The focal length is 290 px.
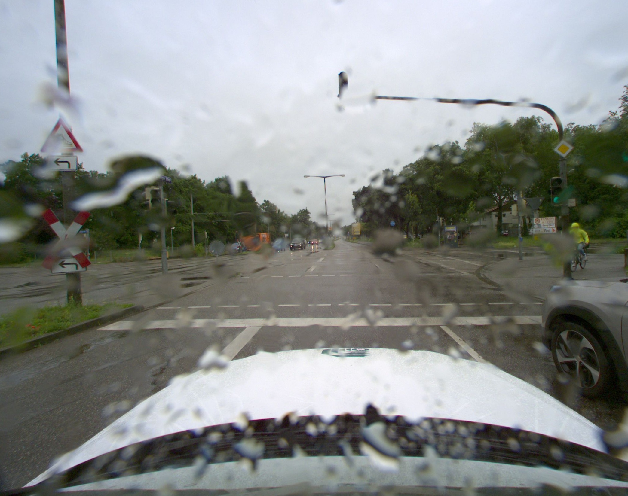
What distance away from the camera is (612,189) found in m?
28.9

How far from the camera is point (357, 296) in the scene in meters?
7.54

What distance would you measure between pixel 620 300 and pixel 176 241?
58296 mm

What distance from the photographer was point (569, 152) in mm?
8300

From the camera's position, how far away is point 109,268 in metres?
7.14

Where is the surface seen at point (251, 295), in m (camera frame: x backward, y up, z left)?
(-8.15, -1.26, 1.64)

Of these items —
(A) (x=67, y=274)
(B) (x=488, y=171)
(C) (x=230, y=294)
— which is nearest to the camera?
(A) (x=67, y=274)

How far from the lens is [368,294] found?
25.8 feet

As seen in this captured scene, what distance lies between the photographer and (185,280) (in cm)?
1228

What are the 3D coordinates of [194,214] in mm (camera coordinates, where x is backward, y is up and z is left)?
(-61956, 6723, 23895)

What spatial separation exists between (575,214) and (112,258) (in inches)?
1624

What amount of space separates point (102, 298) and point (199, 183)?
64.6 meters

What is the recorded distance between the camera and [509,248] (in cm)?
2592

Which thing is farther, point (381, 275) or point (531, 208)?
point (531, 208)

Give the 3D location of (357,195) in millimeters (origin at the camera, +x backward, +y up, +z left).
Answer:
(-64763, 11788, -10044)

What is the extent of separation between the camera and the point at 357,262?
17.1 m

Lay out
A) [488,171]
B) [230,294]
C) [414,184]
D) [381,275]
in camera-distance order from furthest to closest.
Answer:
[414,184]
[488,171]
[381,275]
[230,294]

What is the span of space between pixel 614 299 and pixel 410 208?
3587 cm

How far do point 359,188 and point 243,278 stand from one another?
5631 cm

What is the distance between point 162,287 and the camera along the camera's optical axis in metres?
10.9

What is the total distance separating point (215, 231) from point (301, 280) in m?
66.5

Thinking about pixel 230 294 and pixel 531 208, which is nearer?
pixel 230 294

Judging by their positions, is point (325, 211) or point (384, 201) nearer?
point (325, 211)
